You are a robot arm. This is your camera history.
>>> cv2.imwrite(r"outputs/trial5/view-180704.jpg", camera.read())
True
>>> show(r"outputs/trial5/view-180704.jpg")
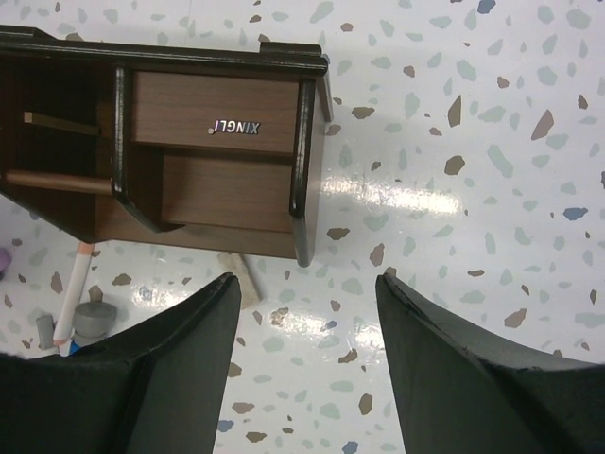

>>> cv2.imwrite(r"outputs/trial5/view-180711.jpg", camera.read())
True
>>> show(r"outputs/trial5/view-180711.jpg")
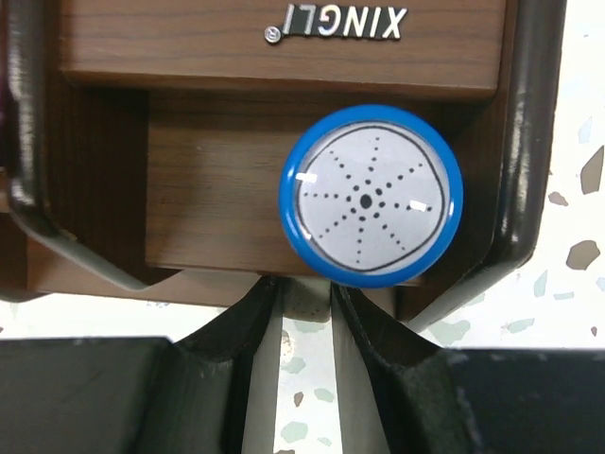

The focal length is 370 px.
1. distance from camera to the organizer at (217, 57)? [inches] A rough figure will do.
3
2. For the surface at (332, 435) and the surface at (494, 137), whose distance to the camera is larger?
surface at (332, 435)
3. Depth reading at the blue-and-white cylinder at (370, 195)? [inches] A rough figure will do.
3
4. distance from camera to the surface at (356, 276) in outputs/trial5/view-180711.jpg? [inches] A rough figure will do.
3
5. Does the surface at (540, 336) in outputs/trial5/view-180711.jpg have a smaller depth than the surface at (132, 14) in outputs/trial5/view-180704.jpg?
Yep.
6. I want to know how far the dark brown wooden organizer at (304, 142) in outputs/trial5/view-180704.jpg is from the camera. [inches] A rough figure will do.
8
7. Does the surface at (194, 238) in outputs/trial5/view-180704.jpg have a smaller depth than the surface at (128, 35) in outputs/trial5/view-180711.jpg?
Nope.
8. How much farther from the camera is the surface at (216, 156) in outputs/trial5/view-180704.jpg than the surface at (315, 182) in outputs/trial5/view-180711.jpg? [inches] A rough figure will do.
7
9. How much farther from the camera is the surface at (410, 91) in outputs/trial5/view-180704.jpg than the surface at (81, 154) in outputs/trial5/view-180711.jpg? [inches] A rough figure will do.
9
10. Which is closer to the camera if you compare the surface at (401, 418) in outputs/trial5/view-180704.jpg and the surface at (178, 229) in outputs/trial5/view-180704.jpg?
surface at (401, 418) in outputs/trial5/view-180704.jpg
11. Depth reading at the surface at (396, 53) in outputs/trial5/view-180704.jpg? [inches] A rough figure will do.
12
